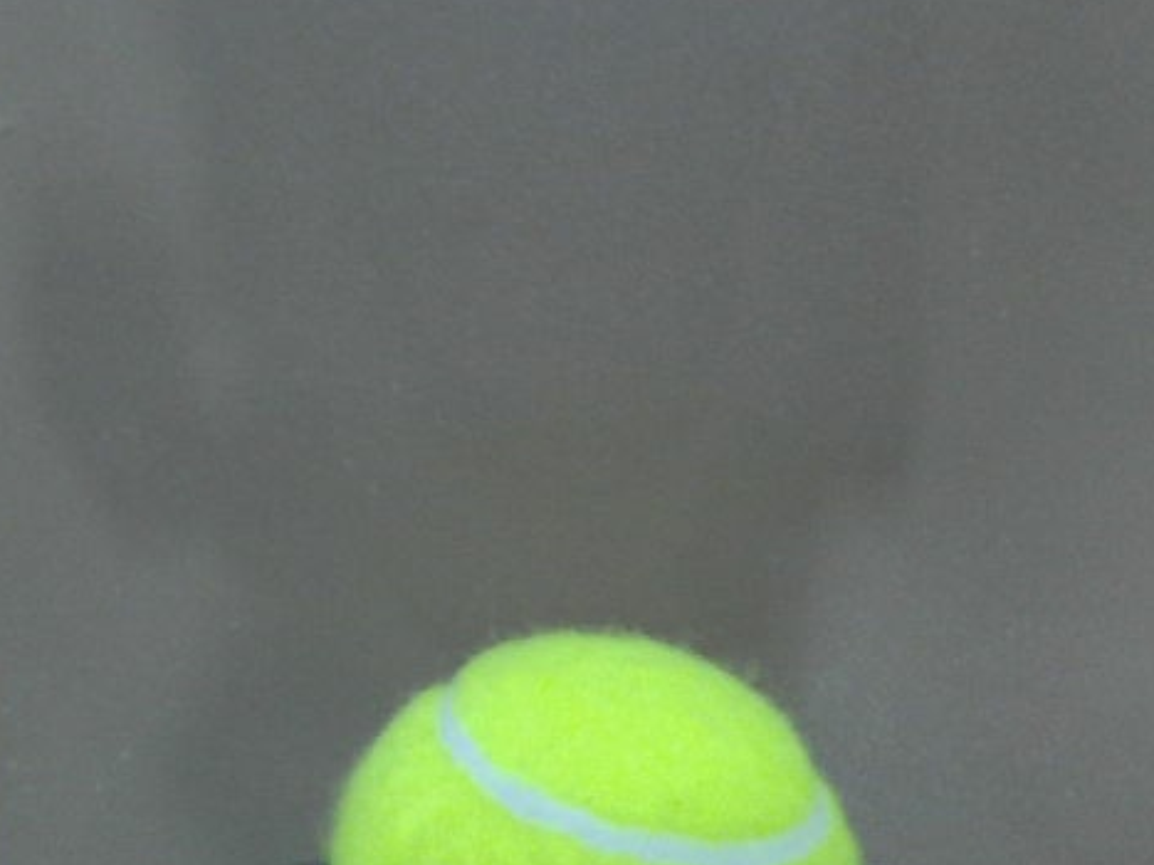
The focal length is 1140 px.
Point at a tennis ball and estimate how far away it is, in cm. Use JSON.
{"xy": [581, 759], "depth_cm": 13.8}
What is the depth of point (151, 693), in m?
0.20
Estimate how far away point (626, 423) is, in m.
0.19
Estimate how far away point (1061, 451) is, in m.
0.19
